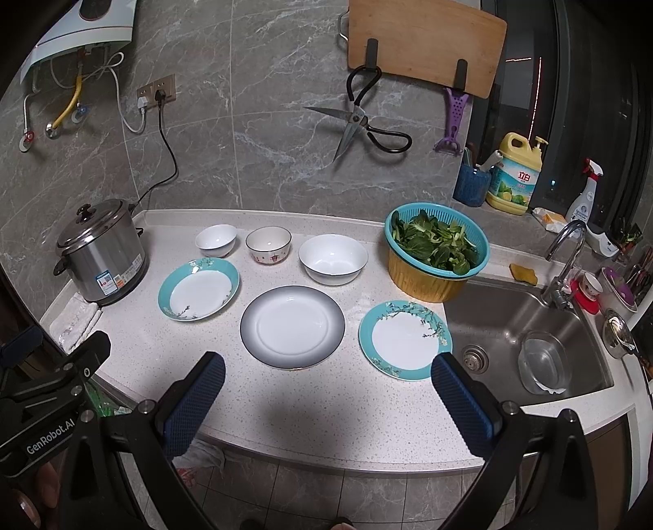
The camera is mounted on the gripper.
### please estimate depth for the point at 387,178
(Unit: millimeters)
614 millimeters

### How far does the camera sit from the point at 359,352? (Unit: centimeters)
46.7 centimeters

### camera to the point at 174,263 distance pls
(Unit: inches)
24.8 inches

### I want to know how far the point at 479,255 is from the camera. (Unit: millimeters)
522 millimeters

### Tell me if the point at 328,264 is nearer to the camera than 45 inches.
yes

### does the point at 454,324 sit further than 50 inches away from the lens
no

